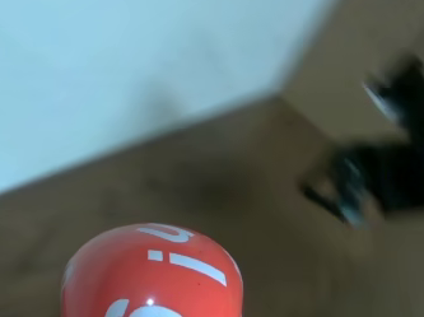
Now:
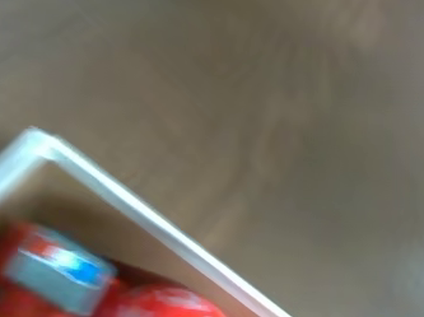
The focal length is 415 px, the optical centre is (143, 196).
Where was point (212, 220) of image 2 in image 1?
out of view
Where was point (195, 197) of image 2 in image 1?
out of view
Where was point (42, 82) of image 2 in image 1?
hidden
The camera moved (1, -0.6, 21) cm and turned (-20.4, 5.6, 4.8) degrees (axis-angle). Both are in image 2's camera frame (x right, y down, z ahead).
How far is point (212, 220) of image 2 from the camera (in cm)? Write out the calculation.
Match in image 1: out of view, so can't triangulate
Depth ≈ 28.9 cm
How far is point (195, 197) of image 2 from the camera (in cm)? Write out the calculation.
Match in image 1: out of view, so can't triangulate
Depth ≈ 29.2 cm
